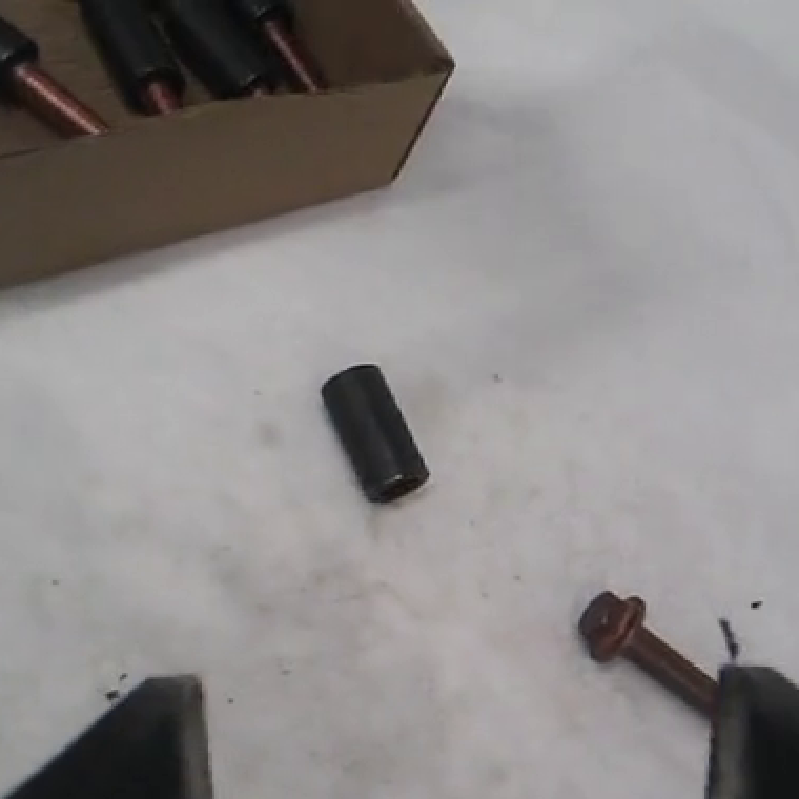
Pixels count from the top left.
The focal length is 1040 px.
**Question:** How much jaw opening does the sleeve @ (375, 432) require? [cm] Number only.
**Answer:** 1.8

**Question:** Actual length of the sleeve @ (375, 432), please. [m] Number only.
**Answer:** 0.038

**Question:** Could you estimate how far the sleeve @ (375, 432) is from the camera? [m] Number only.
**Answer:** 0.272

